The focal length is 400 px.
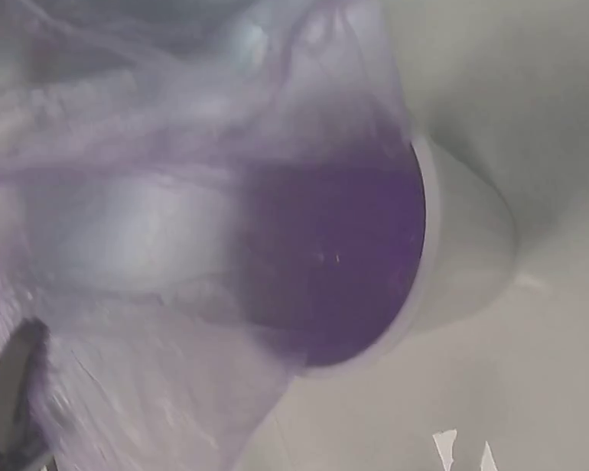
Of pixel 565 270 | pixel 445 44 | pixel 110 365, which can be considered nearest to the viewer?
pixel 110 365

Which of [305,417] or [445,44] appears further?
[305,417]

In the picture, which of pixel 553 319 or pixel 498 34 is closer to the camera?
pixel 553 319

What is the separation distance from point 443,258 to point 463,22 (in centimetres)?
39.2

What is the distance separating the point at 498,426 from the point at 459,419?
51mm

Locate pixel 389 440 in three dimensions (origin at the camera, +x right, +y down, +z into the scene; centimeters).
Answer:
(12.7, 28.1, 48.9)

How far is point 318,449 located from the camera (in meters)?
0.586

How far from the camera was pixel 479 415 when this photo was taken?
0.400 m

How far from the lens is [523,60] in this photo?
407 millimetres

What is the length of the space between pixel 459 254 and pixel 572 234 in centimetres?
19.7

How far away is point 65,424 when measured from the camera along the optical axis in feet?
0.579

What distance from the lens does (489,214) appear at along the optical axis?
0.318 metres

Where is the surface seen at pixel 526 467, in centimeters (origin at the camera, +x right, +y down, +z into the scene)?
(26.0, 25.4, 34.6)

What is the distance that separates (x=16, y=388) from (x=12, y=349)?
0.019 meters

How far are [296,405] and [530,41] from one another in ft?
2.035

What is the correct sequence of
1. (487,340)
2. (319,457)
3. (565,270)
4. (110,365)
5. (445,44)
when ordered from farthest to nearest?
(319,457)
(445,44)
(487,340)
(565,270)
(110,365)

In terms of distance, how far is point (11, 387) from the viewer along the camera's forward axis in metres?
0.165

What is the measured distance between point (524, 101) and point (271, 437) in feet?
2.172

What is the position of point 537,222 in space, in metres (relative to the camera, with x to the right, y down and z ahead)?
(0.254, -0.025, 0.380)

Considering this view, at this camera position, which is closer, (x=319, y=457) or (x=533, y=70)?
(x=533, y=70)

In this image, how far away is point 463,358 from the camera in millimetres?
426

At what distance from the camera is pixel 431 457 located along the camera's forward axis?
0.439 meters

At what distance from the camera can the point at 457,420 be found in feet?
1.376
